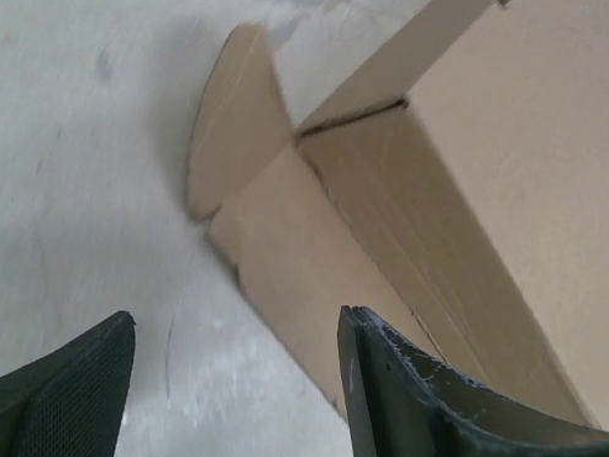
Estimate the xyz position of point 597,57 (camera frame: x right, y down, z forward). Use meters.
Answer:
(0.118, -0.069, 0.221)

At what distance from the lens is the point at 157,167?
0.585 feet

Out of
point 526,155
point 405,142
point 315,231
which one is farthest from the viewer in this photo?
point 315,231

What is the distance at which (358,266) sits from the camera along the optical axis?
22.7 centimetres

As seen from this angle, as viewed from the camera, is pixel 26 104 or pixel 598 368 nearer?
pixel 26 104

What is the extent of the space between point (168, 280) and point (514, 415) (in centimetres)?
12.5

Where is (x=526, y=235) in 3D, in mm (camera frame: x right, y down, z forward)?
(77, 2, 189)

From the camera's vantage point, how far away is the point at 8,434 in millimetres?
74

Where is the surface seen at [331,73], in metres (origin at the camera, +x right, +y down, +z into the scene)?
(0.011, -0.065, 0.223)

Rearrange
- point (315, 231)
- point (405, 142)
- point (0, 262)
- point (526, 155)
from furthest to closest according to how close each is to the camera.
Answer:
point (315, 231) → point (526, 155) → point (405, 142) → point (0, 262)

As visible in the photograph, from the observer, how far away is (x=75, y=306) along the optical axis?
6.35 inches

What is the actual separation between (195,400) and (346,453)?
0.07 m

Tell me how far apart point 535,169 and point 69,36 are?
0.16 metres

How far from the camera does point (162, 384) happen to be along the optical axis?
0.18m

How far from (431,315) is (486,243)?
0.06 m

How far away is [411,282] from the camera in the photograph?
22.5 centimetres

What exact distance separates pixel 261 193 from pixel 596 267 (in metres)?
0.13

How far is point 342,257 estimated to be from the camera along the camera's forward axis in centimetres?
22.2

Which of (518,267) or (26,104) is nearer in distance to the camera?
(26,104)

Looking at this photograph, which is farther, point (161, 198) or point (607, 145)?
point (607, 145)

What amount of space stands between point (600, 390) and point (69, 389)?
19.7 cm

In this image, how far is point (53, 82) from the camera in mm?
160

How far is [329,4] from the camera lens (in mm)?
225
